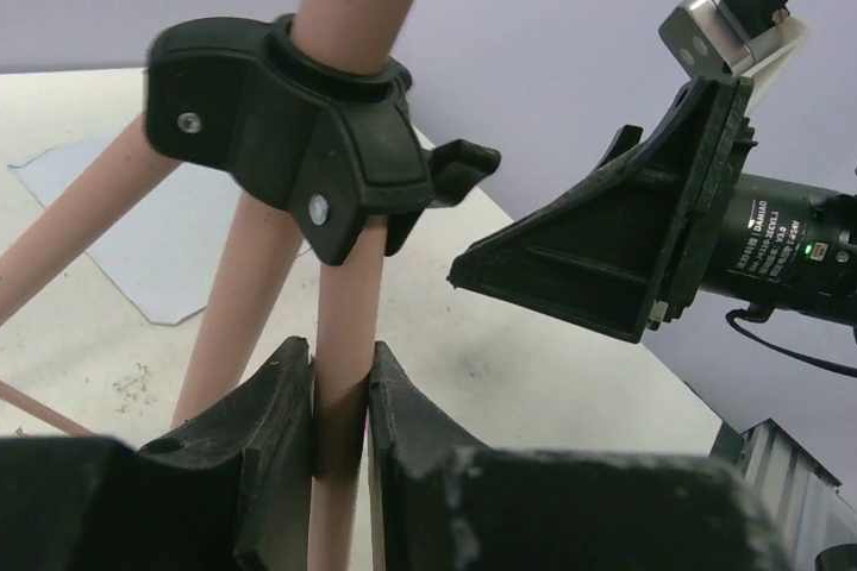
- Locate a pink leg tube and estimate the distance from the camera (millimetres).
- 343,299, 112 millimetres
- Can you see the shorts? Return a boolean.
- False
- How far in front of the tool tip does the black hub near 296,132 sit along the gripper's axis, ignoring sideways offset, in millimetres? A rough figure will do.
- ~11 millimetres
